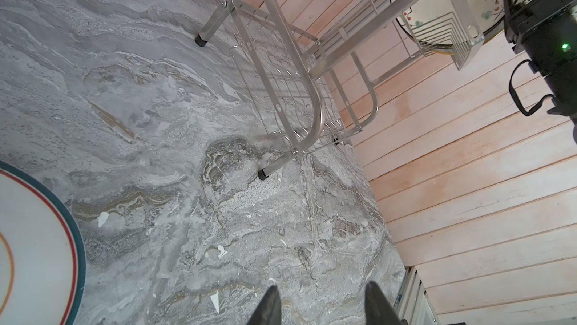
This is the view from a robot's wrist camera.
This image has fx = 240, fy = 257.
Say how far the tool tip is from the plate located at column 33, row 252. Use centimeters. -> About 21.9 cm
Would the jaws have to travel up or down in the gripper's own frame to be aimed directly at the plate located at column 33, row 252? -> Down
